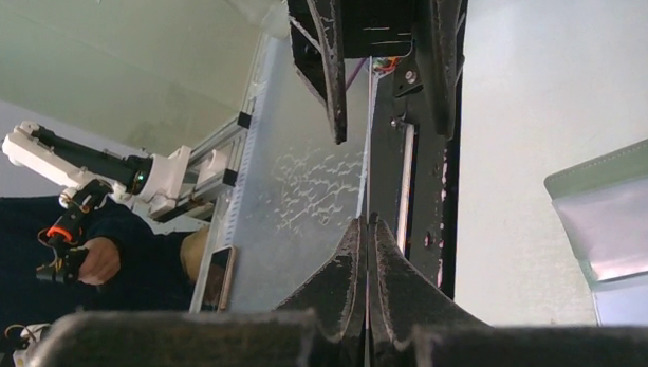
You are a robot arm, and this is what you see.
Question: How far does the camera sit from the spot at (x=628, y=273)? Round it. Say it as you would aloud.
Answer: twenty-six centimetres

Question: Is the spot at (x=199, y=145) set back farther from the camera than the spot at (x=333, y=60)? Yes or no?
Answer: yes

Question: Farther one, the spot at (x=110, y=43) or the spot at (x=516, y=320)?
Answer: the spot at (x=110, y=43)

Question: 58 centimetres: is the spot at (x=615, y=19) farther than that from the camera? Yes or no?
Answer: no

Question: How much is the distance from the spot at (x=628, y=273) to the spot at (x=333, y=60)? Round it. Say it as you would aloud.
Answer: twenty-three centimetres

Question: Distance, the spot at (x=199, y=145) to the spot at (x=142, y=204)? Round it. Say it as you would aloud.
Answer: twenty-three centimetres

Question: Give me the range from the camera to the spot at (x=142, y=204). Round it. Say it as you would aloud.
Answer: one hundred fifteen centimetres

